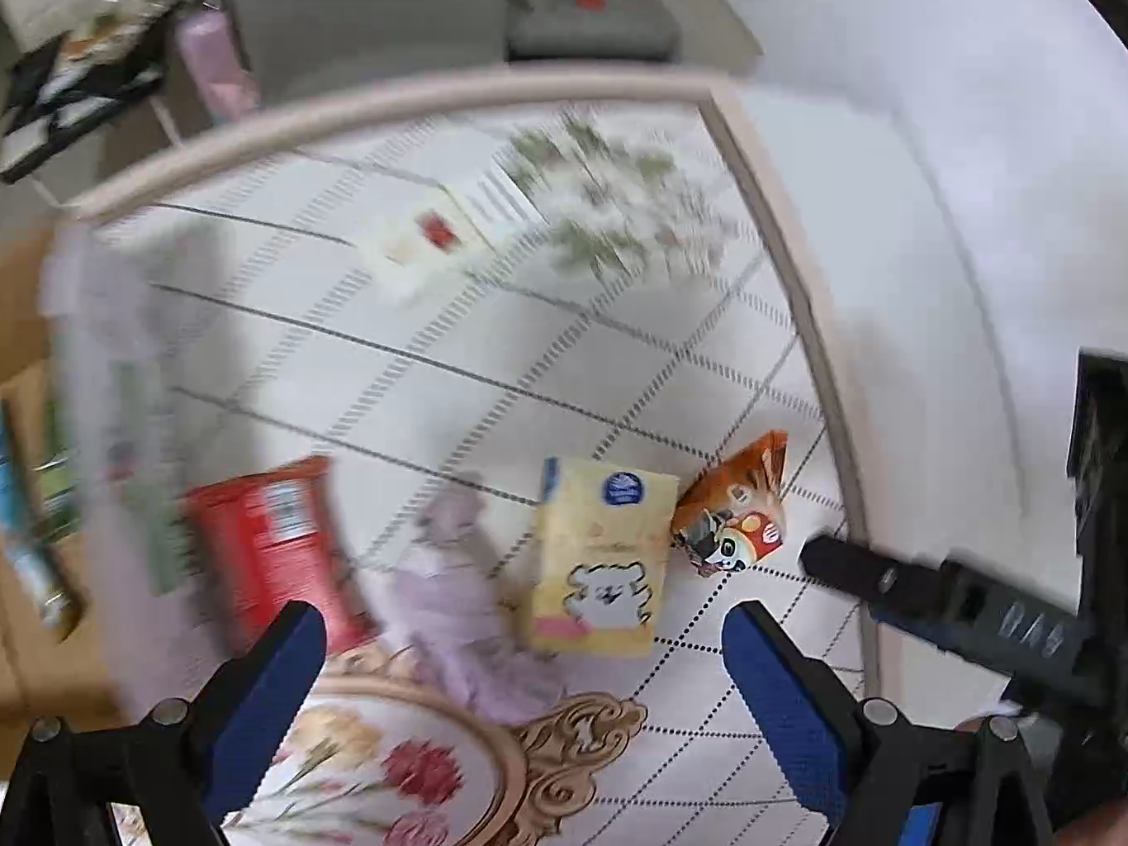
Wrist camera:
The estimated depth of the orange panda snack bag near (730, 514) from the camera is 10.0 inches.
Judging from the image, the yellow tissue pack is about 3.7 inches long.
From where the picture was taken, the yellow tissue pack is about 9.7 inches away.
